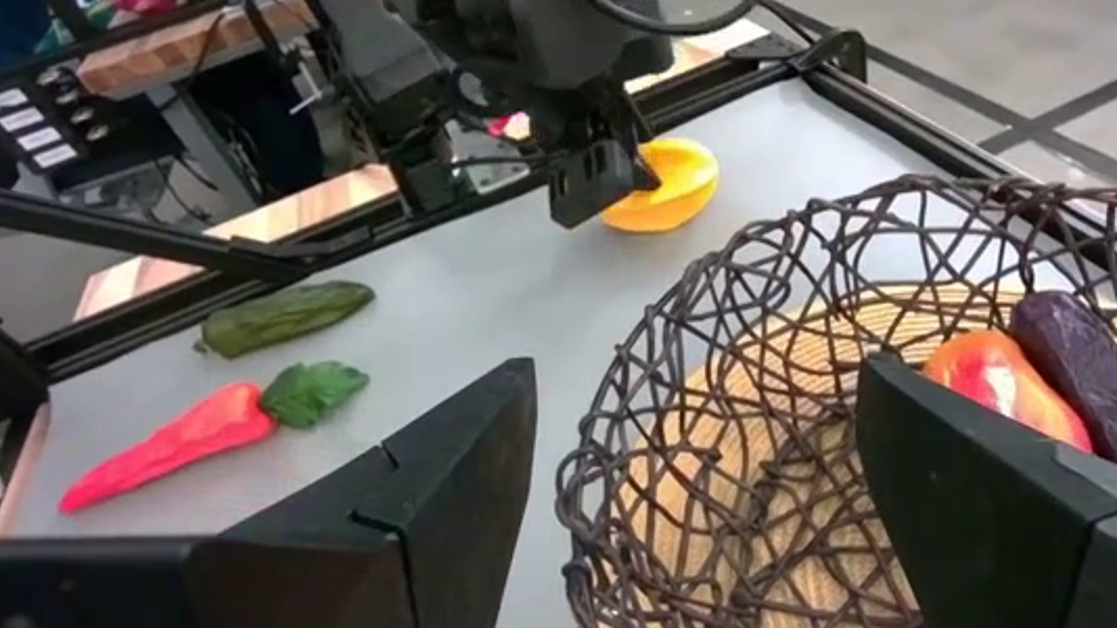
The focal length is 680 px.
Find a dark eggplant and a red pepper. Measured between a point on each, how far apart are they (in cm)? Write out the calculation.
Dark eggplant: pixel (1057, 327), depth ≈ 30.7 cm
Red pepper: pixel (224, 421), depth ≈ 44.3 cm
Offset across the image ≈ 46.9 cm
Depth offset = 44.3 - 30.7 = 13.6 cm
Total distance = √(offset across the image² + depth offset²) = √(46.9² + 13.6²) = 48.8 cm
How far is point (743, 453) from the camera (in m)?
0.36
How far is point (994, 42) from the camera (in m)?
2.23
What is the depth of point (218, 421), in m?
0.44
